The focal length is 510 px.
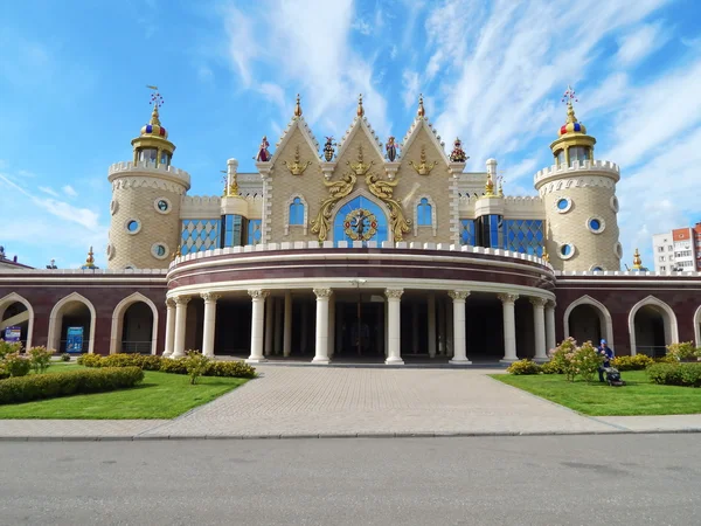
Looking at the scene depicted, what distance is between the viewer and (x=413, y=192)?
137 ft

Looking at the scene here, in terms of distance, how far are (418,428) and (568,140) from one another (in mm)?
44004

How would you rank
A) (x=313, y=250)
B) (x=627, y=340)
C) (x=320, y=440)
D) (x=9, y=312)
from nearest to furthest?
(x=320, y=440)
(x=313, y=250)
(x=627, y=340)
(x=9, y=312)

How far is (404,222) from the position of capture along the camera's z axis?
1619 inches

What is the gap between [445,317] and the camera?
38281mm

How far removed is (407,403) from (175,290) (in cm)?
2390

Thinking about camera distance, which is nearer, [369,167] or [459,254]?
[459,254]

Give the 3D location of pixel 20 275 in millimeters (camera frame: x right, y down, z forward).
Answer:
(-27158, 1009, 41781)

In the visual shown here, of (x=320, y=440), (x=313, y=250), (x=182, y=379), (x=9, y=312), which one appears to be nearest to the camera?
(x=320, y=440)

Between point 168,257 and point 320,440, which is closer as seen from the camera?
point 320,440

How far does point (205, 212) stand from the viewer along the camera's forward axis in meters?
49.2

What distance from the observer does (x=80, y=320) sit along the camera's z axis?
4516 cm

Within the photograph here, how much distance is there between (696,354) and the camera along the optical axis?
30.6 m

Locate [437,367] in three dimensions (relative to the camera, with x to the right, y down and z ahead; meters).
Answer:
(5.00, 6.01, 29.17)

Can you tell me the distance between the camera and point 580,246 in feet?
152

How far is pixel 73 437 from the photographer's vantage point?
1173cm

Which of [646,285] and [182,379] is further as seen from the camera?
[646,285]

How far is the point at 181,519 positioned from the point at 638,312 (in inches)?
1811

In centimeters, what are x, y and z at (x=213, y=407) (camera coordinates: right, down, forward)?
(-434, 456, 1605)

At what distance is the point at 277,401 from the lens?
1738 centimetres

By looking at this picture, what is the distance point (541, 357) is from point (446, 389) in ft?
54.3

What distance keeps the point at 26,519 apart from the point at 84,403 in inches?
414

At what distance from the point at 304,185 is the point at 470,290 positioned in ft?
57.7
